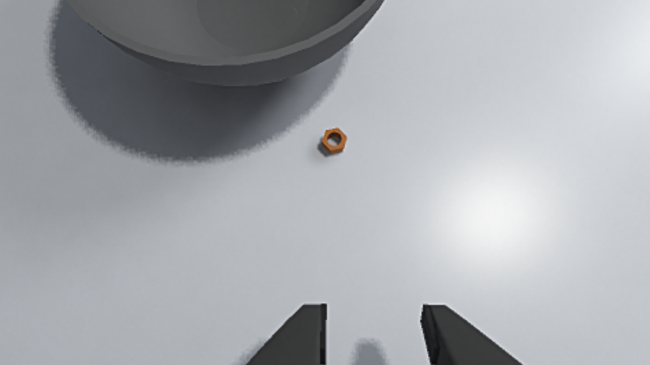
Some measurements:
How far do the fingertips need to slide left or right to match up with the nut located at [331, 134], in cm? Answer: left: 1.3 centimetres
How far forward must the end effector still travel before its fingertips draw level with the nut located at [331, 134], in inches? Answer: 3.2 inches
